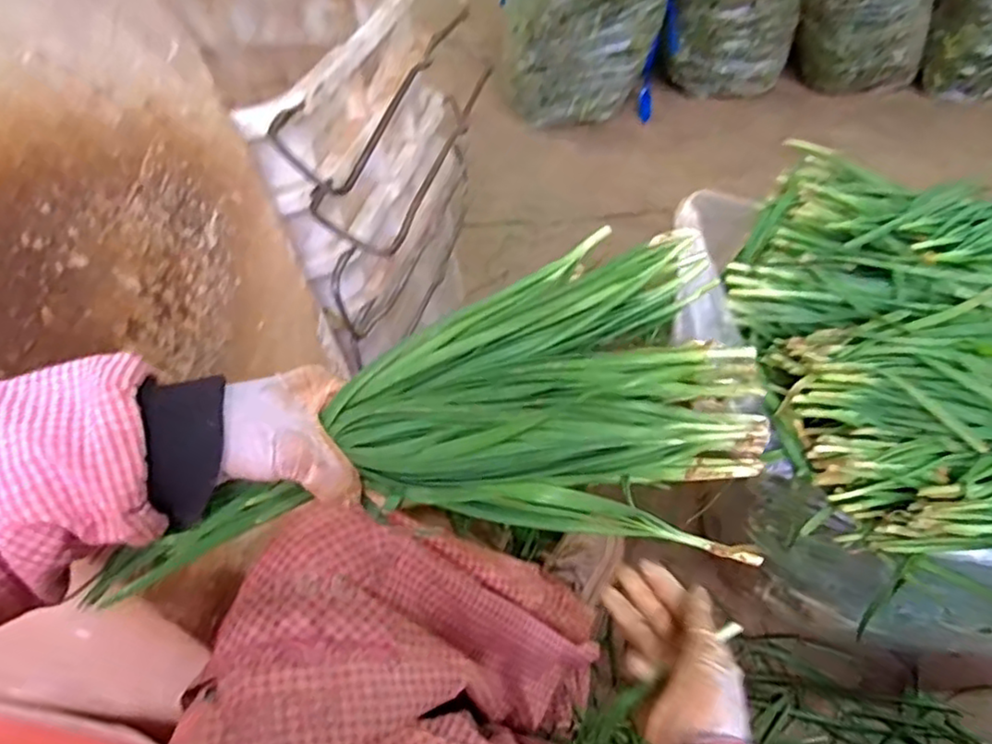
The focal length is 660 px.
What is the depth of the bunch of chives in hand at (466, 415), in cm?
35.1
